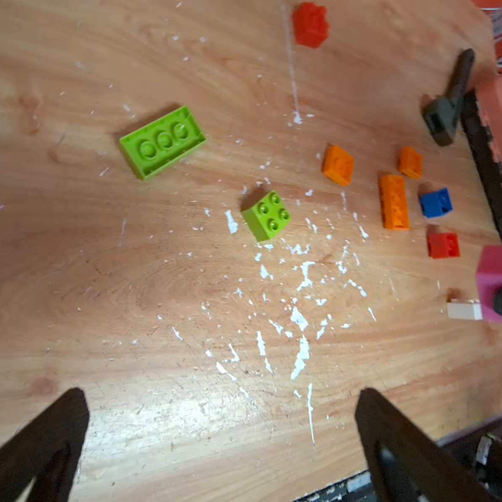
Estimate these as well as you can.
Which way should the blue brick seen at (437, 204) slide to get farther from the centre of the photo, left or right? right
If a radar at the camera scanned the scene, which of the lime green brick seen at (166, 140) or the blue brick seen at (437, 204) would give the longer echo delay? the blue brick
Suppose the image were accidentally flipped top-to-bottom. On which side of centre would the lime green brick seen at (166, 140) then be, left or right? left
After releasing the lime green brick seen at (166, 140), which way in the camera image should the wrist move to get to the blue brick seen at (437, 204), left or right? right
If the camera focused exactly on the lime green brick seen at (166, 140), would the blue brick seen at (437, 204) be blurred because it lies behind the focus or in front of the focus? behind the focus
